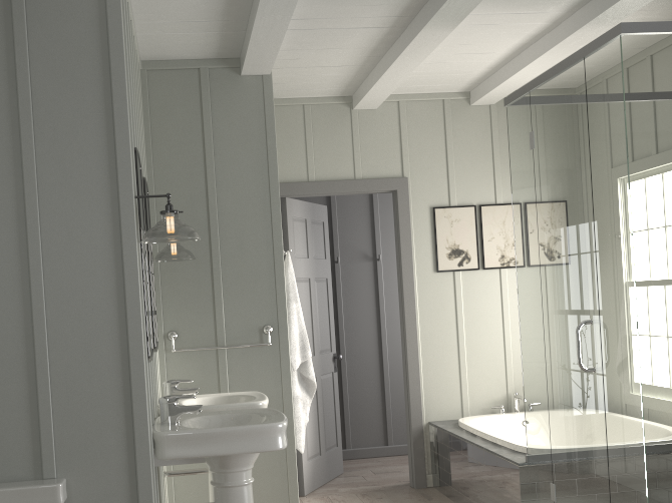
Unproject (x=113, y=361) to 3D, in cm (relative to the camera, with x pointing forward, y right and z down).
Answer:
(321, -82, 40)

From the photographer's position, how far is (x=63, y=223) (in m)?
3.21

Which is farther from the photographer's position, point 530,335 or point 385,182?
point 385,182

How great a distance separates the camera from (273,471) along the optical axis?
5.03m

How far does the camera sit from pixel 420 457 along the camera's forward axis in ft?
20.3

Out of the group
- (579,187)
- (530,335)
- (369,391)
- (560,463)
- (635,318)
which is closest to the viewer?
(635,318)

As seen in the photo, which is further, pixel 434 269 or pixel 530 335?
pixel 434 269

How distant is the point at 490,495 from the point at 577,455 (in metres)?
1.13

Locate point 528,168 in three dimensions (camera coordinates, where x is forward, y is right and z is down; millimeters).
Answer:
(4462, 942, -403)

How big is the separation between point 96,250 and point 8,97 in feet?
2.09

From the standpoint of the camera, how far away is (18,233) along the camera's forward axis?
3179mm

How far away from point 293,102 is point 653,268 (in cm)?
330

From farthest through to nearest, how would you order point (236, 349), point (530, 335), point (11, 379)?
point (236, 349), point (530, 335), point (11, 379)

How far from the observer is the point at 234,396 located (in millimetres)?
4690

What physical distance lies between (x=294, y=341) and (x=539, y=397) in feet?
4.77

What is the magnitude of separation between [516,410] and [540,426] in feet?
6.20

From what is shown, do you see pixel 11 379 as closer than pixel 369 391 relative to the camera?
Yes

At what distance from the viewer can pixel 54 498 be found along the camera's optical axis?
9.90 ft

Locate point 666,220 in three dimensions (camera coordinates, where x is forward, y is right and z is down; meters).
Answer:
(3.51, 1.27, -0.11)

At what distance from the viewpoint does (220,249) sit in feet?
16.6

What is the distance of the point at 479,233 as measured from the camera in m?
6.40

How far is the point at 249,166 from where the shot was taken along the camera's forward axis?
5.12m

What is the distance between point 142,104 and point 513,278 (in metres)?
2.92
